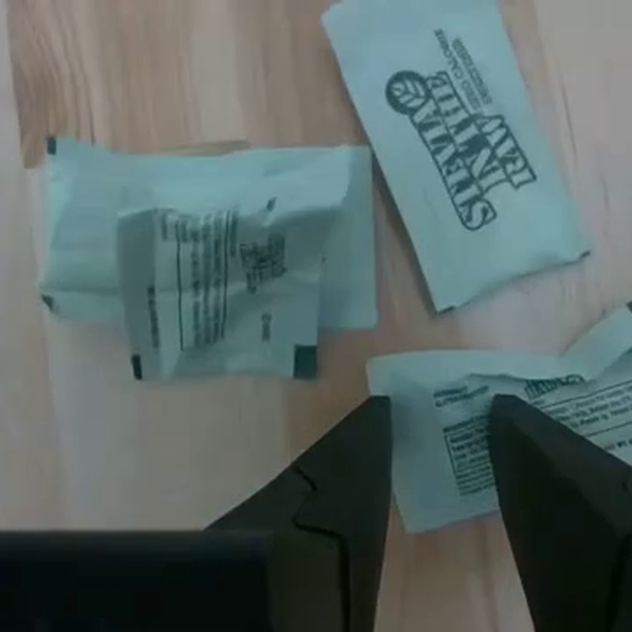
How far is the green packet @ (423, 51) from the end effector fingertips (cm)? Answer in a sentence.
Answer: The Euclidean distance from the gripper fingertips to the green packet @ (423, 51) is 7.2 centimetres.
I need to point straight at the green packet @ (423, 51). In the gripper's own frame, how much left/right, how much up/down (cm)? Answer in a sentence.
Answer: It's 0.3 centimetres to the left and 6.5 centimetres up in the gripper's frame.
